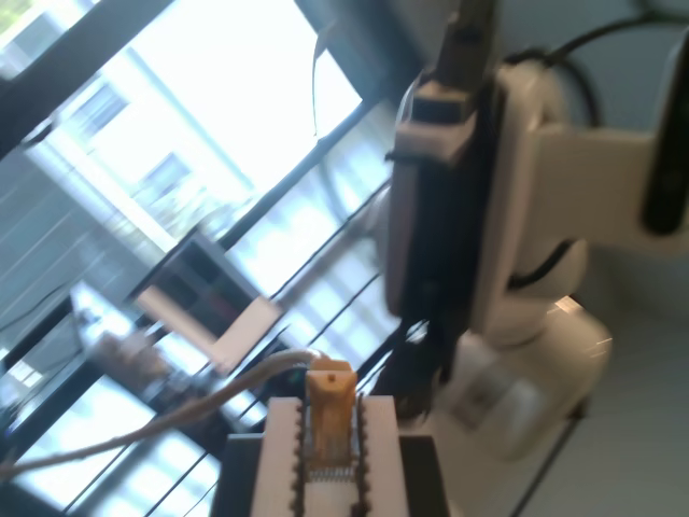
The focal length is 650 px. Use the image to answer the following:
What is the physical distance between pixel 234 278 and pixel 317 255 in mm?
739

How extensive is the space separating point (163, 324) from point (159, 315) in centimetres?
3.6

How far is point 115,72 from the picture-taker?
110.76 inches

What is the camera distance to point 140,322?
91.16 inches

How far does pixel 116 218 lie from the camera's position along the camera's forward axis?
2949 millimetres

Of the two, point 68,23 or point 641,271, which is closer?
point 68,23

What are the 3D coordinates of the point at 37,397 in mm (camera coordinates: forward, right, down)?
(2248, -1047, 456)

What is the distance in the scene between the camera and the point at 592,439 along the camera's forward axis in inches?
126.44

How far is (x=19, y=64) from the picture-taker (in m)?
2.451

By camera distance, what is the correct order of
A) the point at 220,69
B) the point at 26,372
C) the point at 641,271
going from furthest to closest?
the point at 641,271 → the point at 220,69 → the point at 26,372

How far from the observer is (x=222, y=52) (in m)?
2.879

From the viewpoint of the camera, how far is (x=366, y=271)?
317.3cm

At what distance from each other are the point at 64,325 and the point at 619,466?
2435 millimetres

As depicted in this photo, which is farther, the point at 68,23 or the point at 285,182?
the point at 285,182

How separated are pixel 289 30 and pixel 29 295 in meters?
1.668

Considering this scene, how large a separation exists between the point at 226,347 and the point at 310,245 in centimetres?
85.3

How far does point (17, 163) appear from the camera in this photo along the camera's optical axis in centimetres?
285.9

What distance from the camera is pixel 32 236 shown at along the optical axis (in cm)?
295.6

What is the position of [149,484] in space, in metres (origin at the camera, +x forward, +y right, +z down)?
(2.942, -0.874, 0.980)

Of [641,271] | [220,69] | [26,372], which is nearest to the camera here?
[26,372]

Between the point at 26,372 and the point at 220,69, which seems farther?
the point at 220,69

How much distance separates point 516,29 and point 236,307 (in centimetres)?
154.0

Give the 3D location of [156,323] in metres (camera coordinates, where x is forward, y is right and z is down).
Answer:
(2.313, -0.664, 0.211)
